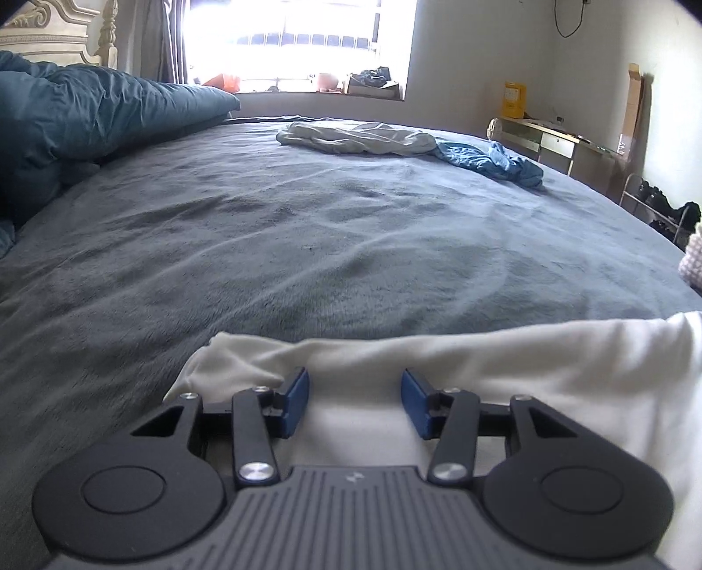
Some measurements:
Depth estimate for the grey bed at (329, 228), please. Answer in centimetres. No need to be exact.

33 cm.

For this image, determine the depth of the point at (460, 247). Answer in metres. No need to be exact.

0.31 m.

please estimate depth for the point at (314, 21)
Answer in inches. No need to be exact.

78 in.

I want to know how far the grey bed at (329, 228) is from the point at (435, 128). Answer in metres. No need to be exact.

2.13 m.

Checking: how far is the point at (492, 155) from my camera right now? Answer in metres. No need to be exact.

0.65 m.

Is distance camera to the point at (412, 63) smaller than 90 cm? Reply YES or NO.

NO.

